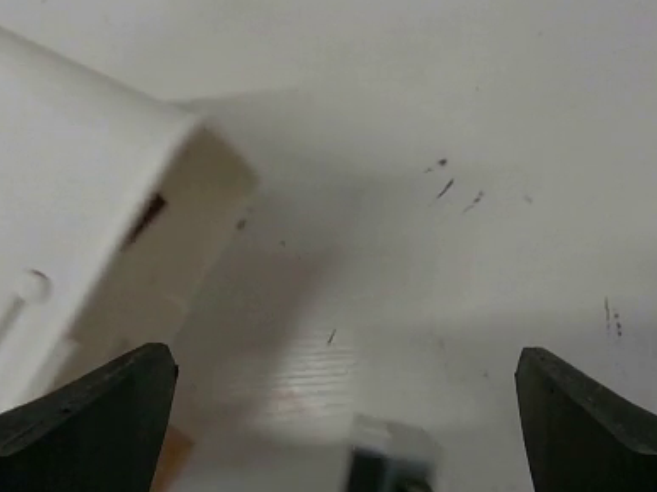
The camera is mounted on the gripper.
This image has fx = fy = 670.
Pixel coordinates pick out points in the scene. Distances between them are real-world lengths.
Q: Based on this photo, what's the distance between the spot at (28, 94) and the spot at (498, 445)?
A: 21.2 cm
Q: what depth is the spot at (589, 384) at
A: 11.4 cm
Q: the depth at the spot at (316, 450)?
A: 28.2 cm
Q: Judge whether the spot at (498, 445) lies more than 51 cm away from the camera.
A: No
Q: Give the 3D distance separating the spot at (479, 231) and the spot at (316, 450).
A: 11.7 cm
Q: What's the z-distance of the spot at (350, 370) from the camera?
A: 28.4 cm
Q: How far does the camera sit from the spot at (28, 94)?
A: 17.5 cm
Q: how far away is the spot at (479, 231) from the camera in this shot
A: 28.3 cm
